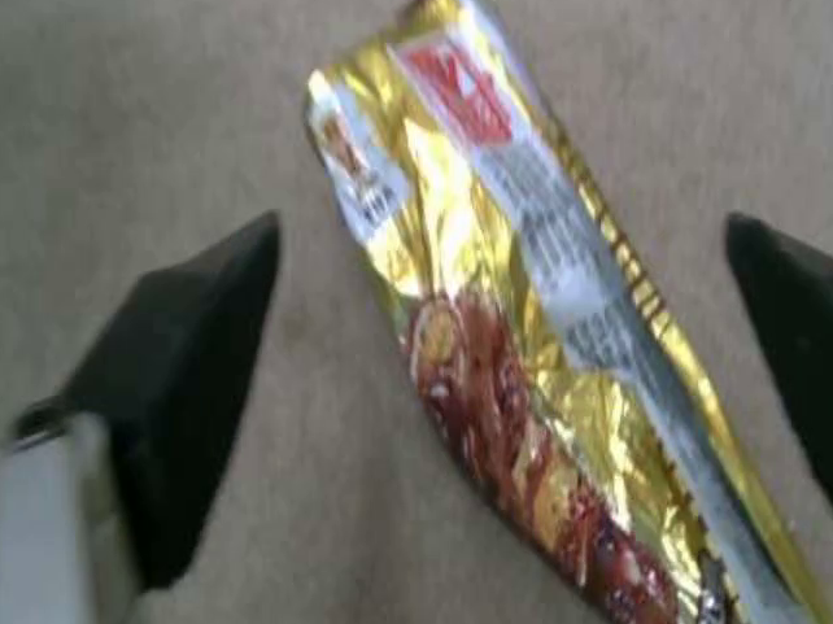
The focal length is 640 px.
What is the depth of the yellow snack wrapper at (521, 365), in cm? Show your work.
Actual span ≈ 6.1 cm
Edges: (431, 418), (656, 288)
Span in pixels = √((656 − 431)² + (418 − 288)²) = 260 px
Depth = focal length × actual span / span in pixels = 640 × 6.1 / 260 = 15.0 cm
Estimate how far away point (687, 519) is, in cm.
14.3
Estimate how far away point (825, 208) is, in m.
0.200
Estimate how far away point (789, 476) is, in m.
0.163
